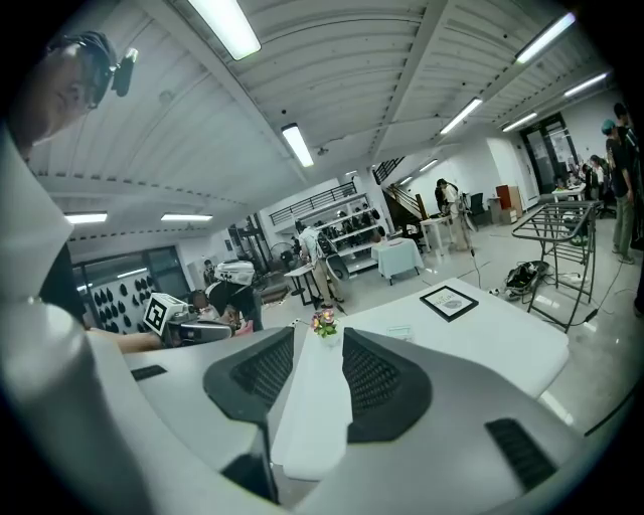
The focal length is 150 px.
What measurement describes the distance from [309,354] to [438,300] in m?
0.587

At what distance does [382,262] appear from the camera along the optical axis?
241.0cm

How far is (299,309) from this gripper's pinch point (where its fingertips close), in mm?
3080

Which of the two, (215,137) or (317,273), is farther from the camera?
(317,273)

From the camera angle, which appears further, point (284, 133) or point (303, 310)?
point (303, 310)

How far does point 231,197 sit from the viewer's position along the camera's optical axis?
3297 mm

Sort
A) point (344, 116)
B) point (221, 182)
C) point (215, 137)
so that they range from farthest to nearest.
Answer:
point (221, 182) > point (344, 116) > point (215, 137)

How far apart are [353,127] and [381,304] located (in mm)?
3110

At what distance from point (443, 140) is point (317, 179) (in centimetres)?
387.7

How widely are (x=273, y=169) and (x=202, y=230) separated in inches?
129.62

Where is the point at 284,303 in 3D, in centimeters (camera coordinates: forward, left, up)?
(356.2, 93.7, -120.2)

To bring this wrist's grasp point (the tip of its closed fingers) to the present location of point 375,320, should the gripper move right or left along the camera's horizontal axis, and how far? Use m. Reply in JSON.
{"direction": "right", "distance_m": 0.244}

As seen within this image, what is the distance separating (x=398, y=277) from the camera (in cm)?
271.7

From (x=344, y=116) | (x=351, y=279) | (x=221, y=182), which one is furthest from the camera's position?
(x=351, y=279)

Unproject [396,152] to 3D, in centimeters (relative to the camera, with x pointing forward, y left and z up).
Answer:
(349.5, -208.0, 285.2)

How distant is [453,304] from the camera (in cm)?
46.9

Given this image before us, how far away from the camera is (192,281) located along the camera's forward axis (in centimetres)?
353.2

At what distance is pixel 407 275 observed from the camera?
265.4cm

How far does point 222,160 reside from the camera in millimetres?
1915

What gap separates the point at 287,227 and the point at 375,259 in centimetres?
299.4

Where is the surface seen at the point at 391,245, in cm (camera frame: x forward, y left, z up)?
(247.6, -120.4, 14.9)

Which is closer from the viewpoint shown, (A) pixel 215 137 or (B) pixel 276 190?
(A) pixel 215 137

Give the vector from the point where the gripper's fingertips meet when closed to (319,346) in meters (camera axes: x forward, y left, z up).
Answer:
(0.475, 0.005, -0.337)

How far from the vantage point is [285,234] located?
4.782m

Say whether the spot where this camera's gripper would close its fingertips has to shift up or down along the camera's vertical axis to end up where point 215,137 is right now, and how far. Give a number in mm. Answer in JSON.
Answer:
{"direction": "up", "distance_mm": 1568}

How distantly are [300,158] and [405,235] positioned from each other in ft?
10.096

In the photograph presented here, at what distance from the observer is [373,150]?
3.272 metres
